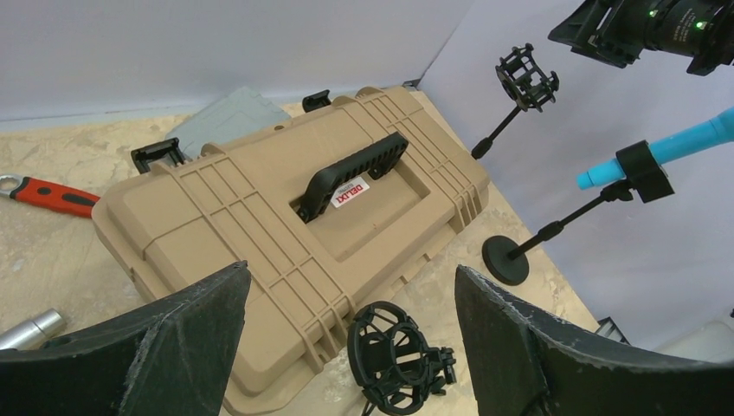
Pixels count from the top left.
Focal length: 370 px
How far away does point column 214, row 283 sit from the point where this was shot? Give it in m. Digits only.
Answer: 0.114
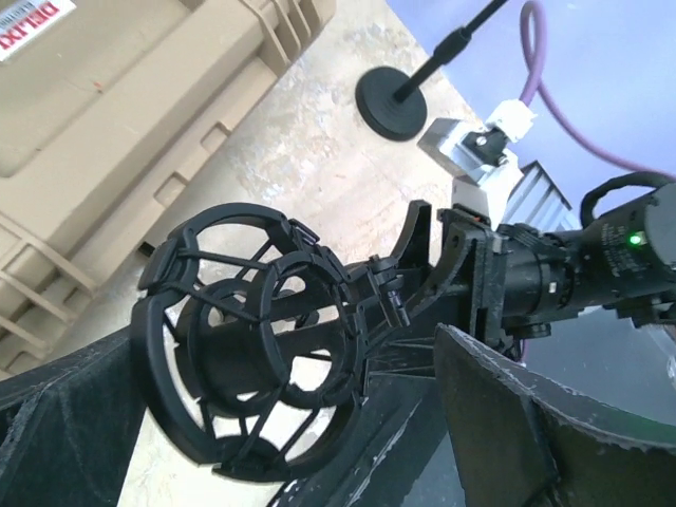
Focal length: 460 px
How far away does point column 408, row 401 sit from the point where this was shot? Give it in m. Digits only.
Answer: 0.518
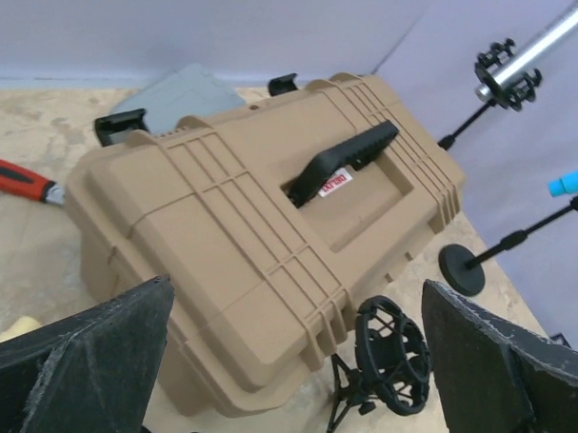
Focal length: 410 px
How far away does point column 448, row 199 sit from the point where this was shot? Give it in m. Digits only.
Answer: 0.495
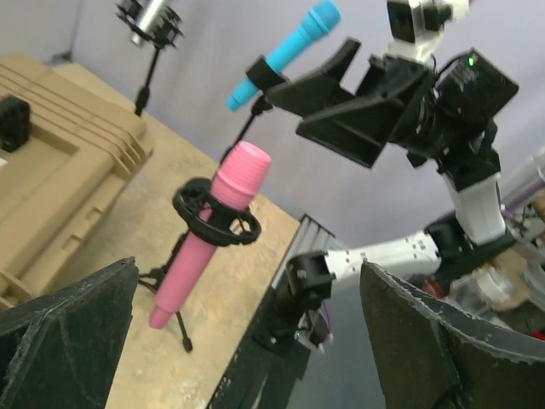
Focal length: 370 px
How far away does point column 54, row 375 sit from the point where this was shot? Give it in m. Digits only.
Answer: 0.087
